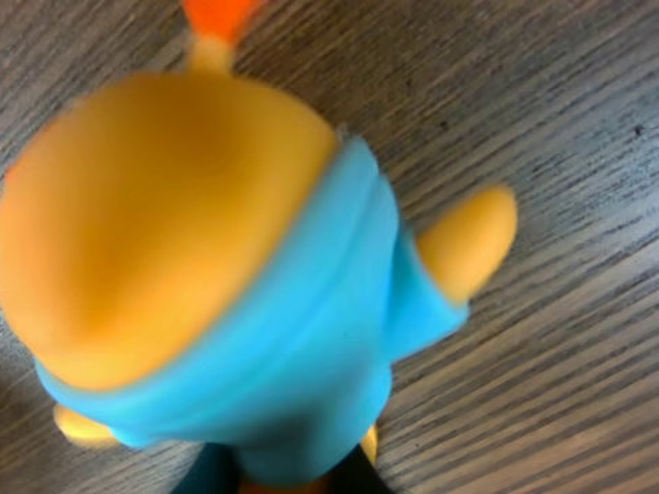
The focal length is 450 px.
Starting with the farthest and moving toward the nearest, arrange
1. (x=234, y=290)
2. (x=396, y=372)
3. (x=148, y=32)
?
(x=396, y=372) → (x=148, y=32) → (x=234, y=290)

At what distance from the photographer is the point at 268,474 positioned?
6.7cm

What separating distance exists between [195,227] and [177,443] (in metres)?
0.08

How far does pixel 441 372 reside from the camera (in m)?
0.10

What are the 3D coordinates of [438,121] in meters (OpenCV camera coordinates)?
(0.021, -0.024, 0.087)

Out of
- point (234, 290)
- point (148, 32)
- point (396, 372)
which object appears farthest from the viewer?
point (396, 372)

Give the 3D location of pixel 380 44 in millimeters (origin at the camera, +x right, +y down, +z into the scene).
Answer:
(9, -37, 83)

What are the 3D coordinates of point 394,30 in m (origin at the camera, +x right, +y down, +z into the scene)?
(0.012, -0.039, 0.082)

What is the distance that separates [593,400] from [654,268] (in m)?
0.03

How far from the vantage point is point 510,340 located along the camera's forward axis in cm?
10.2

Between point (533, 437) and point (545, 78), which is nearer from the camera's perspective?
point (545, 78)

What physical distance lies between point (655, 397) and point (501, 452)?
3.5cm

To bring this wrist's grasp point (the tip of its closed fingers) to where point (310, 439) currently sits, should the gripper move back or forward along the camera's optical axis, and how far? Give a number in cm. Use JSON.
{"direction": "back", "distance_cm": 2.7}

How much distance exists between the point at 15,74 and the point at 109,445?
95 mm

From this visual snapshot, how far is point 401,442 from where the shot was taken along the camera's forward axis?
11.2 cm

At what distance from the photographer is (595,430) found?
10.9 centimetres

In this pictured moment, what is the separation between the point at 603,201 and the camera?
0.301 ft

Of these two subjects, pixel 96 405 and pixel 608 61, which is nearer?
pixel 96 405

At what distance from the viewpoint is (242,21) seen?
0.08 metres

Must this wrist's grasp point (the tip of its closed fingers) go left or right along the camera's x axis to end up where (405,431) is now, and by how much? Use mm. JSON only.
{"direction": "right", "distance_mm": 28}

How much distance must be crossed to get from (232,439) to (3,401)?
90 mm

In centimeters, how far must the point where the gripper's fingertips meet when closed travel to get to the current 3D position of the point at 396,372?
2.7

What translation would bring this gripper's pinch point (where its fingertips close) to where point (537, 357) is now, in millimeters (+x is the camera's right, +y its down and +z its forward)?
(55, -10, 9)

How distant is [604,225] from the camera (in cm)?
9.3

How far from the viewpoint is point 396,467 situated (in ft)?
0.38

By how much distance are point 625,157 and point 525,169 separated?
0.02 metres

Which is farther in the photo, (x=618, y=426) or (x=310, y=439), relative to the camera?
(x=618, y=426)
